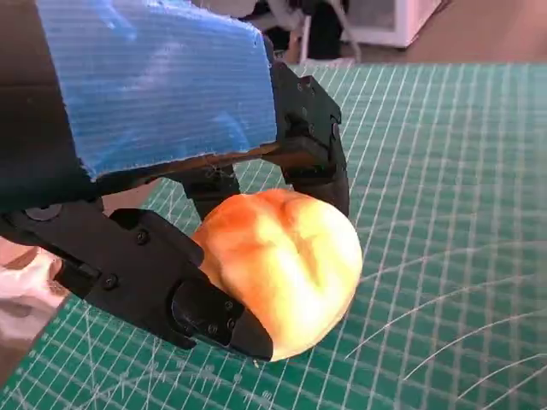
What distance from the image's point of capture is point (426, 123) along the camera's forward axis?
228 millimetres

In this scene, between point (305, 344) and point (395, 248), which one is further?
point (395, 248)

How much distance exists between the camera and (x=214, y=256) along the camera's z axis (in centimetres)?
11.6

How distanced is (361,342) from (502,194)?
0.112 meters

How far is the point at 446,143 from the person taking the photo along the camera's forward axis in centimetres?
21.2

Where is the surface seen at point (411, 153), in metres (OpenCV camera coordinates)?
(0.089, -0.035, 0.214)

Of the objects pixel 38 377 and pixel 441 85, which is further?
pixel 441 85

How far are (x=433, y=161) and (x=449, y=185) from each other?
0.022 meters

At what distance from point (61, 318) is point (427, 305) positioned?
0.205 m

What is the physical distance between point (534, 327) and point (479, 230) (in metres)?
0.050

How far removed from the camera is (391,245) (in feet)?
0.583

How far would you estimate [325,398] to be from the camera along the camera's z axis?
141 millimetres

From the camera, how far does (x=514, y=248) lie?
160 mm

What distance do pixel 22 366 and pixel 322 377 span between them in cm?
16.8

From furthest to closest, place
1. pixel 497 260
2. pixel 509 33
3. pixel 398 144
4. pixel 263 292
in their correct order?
pixel 509 33, pixel 398 144, pixel 497 260, pixel 263 292

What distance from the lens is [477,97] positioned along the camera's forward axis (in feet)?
0.757

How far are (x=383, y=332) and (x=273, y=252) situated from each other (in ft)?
0.236

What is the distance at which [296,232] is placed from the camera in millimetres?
119

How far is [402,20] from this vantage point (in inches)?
60.45

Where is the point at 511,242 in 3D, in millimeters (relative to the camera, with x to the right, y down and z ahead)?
(117, 17, 162)

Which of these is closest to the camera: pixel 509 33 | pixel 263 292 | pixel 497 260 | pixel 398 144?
pixel 263 292

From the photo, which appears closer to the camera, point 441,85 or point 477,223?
point 477,223

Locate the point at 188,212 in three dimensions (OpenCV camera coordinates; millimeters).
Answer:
(-58, 4, 233)
